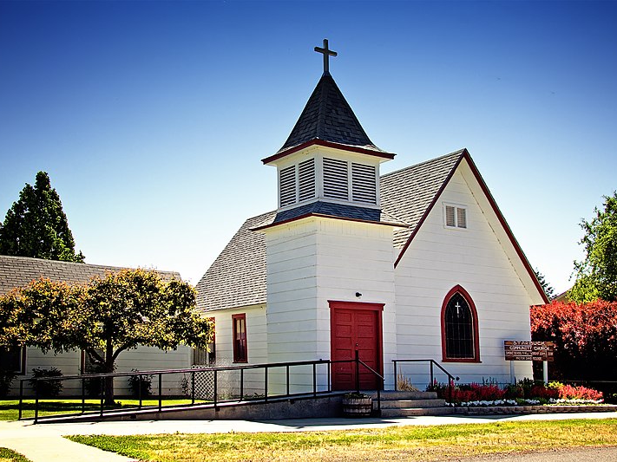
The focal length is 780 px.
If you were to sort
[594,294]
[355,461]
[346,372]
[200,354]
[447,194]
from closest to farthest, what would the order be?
[355,461]
[346,372]
[447,194]
[200,354]
[594,294]

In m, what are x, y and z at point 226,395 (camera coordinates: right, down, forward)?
(-2.98, 5.96, 27.96)

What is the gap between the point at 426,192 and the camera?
26522 millimetres

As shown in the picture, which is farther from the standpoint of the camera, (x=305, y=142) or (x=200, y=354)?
(x=200, y=354)

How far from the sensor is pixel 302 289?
22.8m

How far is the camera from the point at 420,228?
84.5 feet

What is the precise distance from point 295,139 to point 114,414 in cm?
1073

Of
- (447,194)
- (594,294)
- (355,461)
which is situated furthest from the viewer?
(594,294)

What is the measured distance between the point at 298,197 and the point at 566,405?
9976 mm

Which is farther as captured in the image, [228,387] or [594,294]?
[594,294]

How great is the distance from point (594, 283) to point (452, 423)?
124 ft

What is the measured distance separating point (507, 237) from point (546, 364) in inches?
179

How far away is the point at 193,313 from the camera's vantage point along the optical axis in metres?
25.0

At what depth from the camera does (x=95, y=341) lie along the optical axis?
23145mm

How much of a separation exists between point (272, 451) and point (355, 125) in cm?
1415

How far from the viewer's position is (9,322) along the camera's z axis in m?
23.5

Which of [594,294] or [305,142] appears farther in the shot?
[594,294]

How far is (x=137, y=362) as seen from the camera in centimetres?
3181

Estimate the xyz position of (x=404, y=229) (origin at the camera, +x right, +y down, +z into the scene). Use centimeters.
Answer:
(320, -6, 2585)

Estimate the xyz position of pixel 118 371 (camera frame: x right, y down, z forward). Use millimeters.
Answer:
(-7646, 5656, 31043)

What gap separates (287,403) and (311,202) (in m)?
6.52

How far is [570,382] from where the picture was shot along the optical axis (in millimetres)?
30362

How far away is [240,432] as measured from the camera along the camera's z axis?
51.6ft
